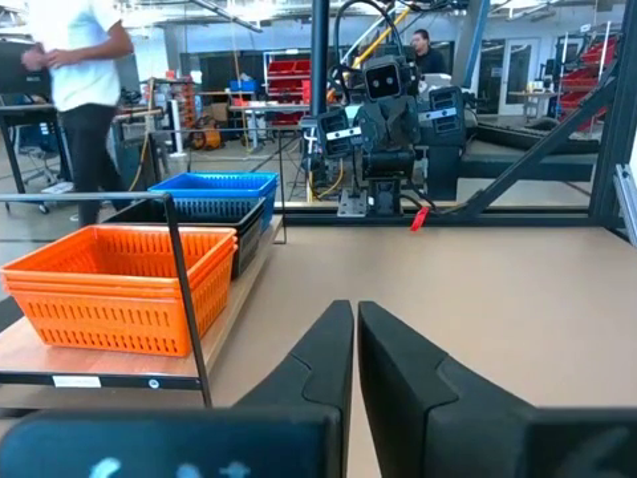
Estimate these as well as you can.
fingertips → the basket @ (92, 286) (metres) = 0.254
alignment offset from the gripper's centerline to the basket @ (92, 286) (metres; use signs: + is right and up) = (-0.168, -0.076)
